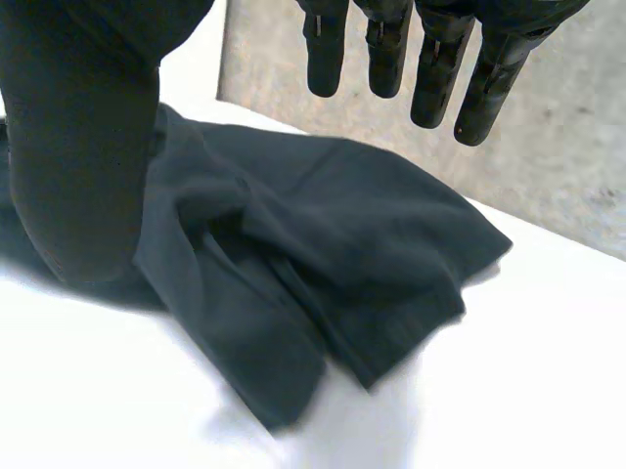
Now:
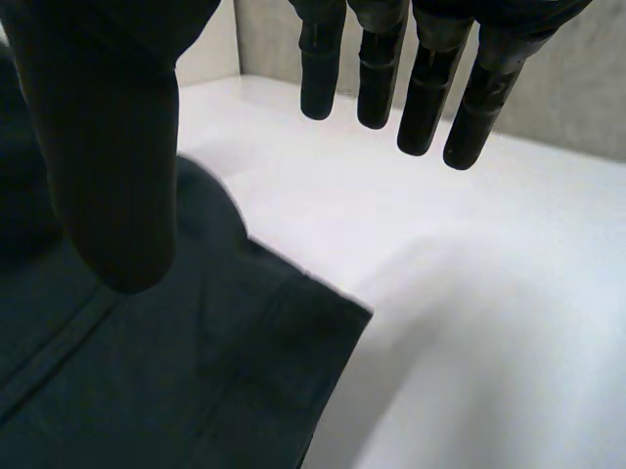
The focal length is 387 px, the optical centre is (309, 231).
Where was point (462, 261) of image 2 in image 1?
[470, 313]
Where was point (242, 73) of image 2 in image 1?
[219, 99]
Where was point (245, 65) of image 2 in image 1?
[224, 94]
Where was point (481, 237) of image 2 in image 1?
[481, 292]
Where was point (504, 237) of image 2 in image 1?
[501, 295]
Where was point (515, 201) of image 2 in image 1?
[501, 262]
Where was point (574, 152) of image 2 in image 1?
[536, 226]
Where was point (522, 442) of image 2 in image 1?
out of view
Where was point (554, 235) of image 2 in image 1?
[543, 299]
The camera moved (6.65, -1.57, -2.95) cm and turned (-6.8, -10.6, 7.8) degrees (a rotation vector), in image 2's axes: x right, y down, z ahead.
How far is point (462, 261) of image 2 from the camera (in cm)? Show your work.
In image 1: (470, 313)
Lens distortion: small
Corrected for the turn = (470, 313) rotated by (6.8, 10.6, -7.8) degrees = (566, 242)
Parallax in x = 566 − 462 = 104 px
Pixels from centre = 566 − 309 = 257 px
Depth = (focal length × move right − pixels from centre × move ahead) / parallax = (387 × 6.65 − 257 × (-2.95)) / 104 = (2573.55 − (-758.15)) / 104 = 3331.7 / 104 = 32.0 cm
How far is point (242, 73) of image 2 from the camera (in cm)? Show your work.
In image 1: (219, 99)
Lens distortion: small
Corrected for the turn = (219, 99) rotated by (6.8, 10.6, -7.8) degrees = (269, 59)
Parallax in x = 269 − 242 = 27 px
Pixels from centre = 269 − 309 = -40 px
Depth = (focal length × move right − pixels from centre × move ahead) / parallax = (387 × 6.65 − (-40) × (-2.95)) / 27 = (2573.55 − 118) / 27 = 2455.55 / 27 = 90.9 cm
